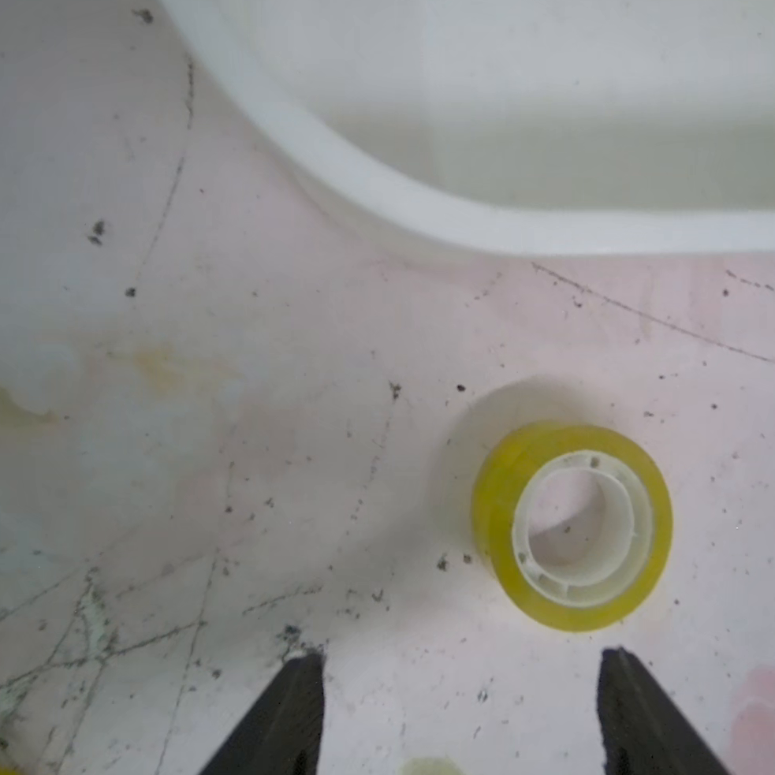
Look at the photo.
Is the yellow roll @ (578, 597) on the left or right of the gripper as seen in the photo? right
